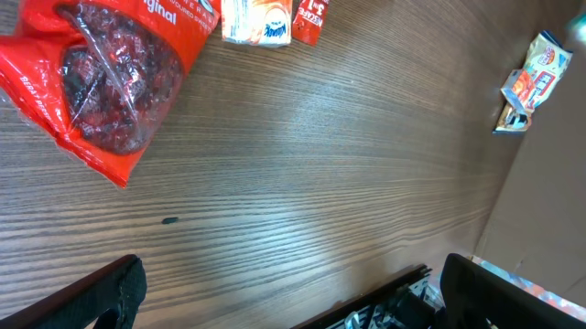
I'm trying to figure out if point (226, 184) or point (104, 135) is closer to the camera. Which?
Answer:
point (104, 135)
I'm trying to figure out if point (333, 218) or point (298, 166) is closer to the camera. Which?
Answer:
point (298, 166)
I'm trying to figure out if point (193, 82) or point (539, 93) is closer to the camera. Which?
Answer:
point (193, 82)
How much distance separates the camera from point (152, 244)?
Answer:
about 24.5 centimetres
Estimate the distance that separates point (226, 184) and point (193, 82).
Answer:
about 9.4 centimetres
